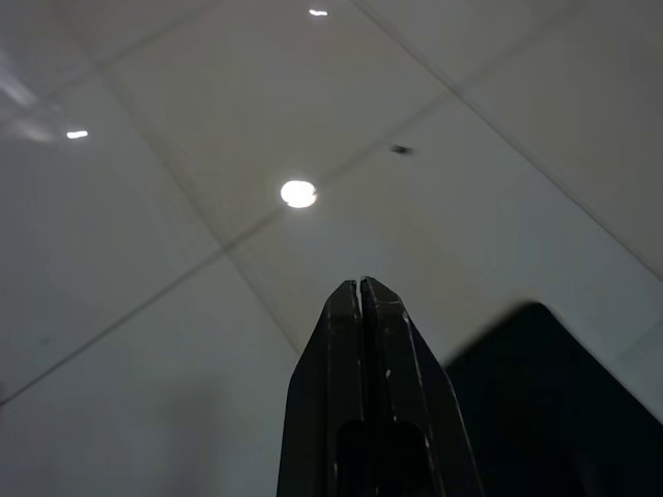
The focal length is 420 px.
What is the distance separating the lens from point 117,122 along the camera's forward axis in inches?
34.51

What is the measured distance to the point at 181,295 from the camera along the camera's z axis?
2.579ft

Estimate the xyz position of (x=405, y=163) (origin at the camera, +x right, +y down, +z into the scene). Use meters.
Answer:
(0.142, -0.170, 0.824)

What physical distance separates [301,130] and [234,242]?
26.5 centimetres

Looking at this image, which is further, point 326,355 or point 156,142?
point 156,142

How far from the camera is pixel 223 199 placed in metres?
0.824

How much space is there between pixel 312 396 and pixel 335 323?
0.058ft

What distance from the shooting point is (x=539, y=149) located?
0.819 meters

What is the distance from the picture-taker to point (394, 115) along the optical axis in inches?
33.53

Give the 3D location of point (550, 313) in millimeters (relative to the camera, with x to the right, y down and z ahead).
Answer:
(377, 110, 724)

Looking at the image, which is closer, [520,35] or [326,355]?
[326,355]

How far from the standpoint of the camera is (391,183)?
81.4cm

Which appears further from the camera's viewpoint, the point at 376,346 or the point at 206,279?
the point at 206,279

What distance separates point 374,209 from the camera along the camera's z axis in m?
0.802

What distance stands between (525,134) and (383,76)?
0.312m

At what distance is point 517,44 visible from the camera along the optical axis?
2.900 feet

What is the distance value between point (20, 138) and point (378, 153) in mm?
752

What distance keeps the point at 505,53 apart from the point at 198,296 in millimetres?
800

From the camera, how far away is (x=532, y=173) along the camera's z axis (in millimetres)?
807

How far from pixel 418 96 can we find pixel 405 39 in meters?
0.147

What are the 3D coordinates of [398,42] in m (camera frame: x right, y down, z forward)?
(0.140, -0.447, 0.900)
